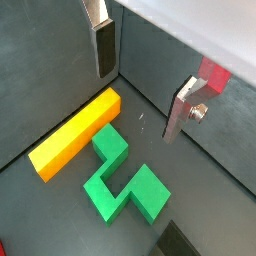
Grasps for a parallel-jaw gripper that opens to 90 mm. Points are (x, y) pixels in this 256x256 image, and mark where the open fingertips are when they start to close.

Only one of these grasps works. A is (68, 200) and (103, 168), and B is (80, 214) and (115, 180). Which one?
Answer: B

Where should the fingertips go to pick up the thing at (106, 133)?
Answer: [[90, 215], [112, 189]]

